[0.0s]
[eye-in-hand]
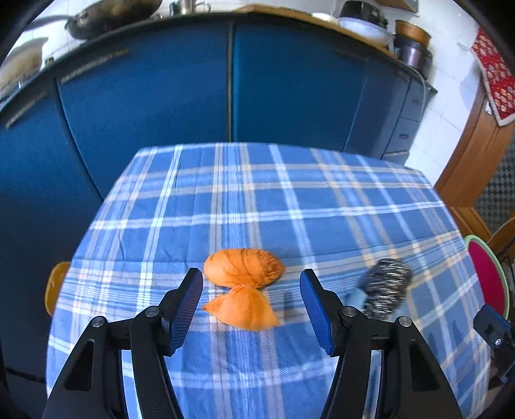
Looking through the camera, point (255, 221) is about 0.205m away.
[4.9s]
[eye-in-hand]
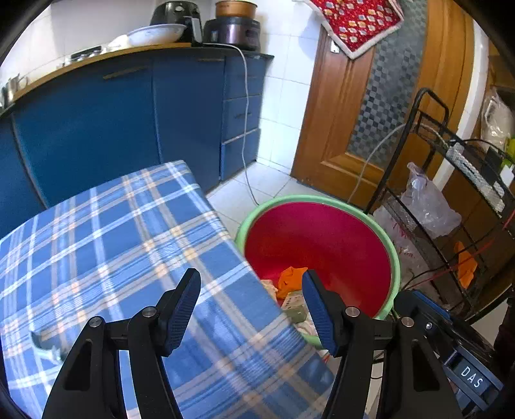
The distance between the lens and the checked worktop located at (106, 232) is 0.215m.
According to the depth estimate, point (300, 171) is 1.236m from the camera.
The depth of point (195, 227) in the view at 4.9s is 0.238m.
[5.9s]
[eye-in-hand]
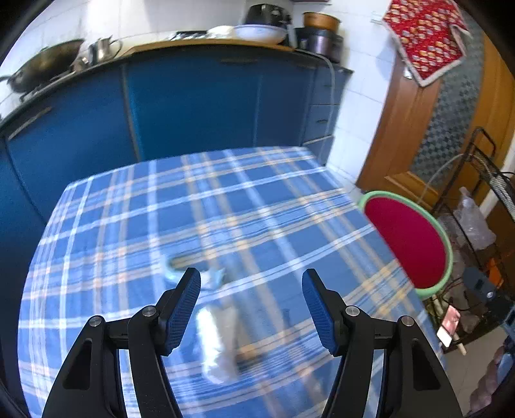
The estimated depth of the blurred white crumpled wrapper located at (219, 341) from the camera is 0.133m.
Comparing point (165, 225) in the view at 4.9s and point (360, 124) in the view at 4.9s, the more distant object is point (360, 124) in the view at 4.9s.
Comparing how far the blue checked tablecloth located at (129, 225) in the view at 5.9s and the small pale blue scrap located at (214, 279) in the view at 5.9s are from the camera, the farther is the blue checked tablecloth.
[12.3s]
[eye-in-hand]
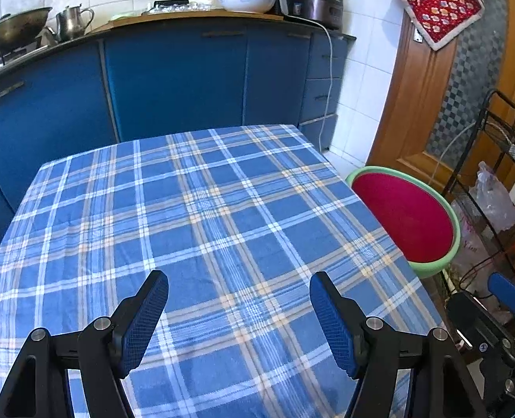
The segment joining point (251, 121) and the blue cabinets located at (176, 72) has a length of 0.399m.
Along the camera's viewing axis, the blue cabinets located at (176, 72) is 0.581m out.
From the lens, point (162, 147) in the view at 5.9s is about 0.541m away.
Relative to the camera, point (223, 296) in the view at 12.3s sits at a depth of 0.223m.
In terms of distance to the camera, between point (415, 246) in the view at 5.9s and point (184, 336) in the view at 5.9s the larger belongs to point (415, 246) in the view at 5.9s.
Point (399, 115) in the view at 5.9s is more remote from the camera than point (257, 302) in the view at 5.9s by 0.601m.
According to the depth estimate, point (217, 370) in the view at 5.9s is 0.113m from the camera.
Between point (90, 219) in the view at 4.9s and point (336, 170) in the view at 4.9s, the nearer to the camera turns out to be point (90, 219) in the view at 4.9s.
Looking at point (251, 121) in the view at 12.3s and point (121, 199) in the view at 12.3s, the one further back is point (251, 121) in the view at 12.3s.
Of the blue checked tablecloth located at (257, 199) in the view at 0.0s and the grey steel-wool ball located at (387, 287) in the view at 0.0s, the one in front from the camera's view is the grey steel-wool ball.
